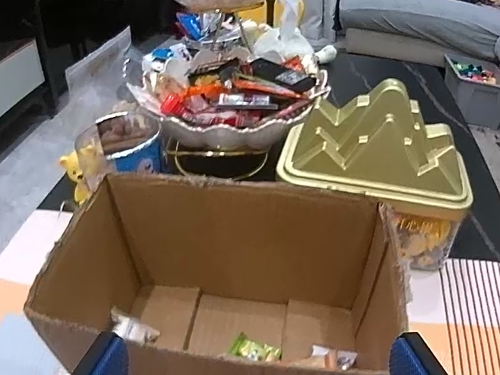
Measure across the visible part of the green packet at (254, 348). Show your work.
Real size ≈ 4.6 cm
Edges: (232, 342), (281, 355)
Size in pixels = √((281 - 232)² + (355 - 342)²) = 51 px
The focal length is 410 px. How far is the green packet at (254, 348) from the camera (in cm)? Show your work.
Depth = focal length × real size / size in pixels = 410 × 4.6 / 51 = 37.0 cm
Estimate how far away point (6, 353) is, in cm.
35.9
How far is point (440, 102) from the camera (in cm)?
79.2
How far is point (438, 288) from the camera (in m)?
0.425
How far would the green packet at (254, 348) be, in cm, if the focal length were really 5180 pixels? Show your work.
Depth = focal length × real size / size in pixels = 5180 × 4.6 / 51 = 467.2 cm
